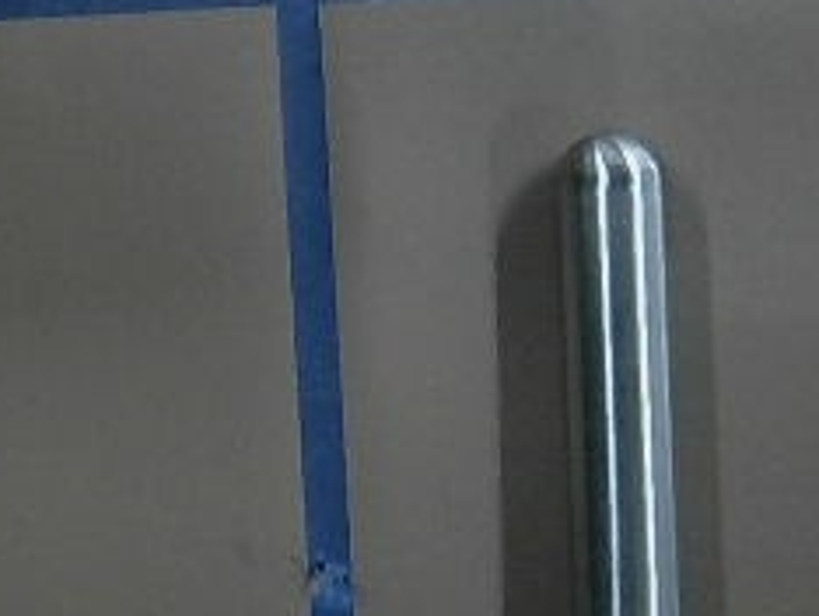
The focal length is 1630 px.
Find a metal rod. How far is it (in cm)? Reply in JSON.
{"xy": [617, 201], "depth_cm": 35.0}
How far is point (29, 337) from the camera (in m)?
0.363
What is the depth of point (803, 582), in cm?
36.6
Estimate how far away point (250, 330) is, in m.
0.364
